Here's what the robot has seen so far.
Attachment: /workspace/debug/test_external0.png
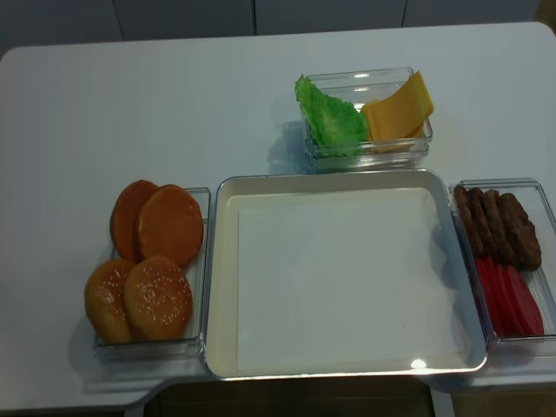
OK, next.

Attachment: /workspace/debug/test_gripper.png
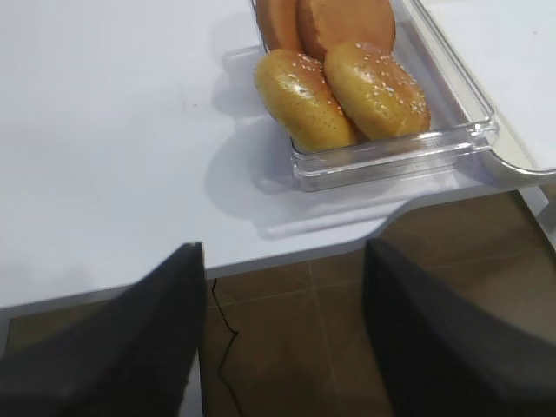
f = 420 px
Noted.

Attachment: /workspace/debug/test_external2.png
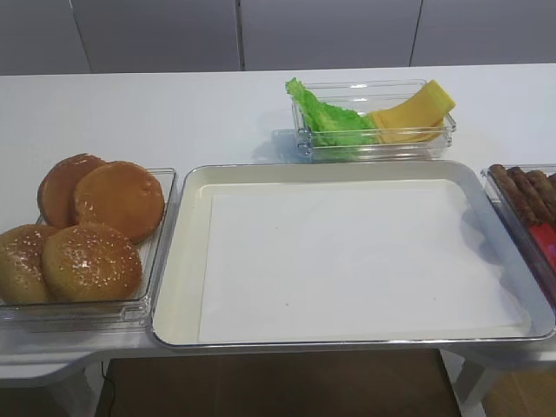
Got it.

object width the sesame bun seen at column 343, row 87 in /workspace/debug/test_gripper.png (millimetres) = 75
